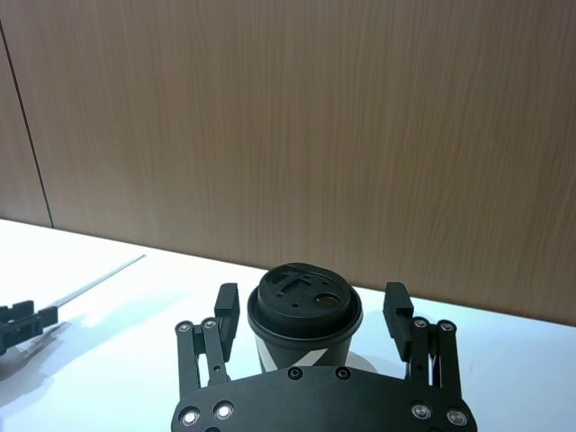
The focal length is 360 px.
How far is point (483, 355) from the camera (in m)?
0.37
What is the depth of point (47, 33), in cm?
48.8
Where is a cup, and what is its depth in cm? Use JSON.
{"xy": [304, 310], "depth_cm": 25.8}
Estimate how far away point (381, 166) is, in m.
0.41
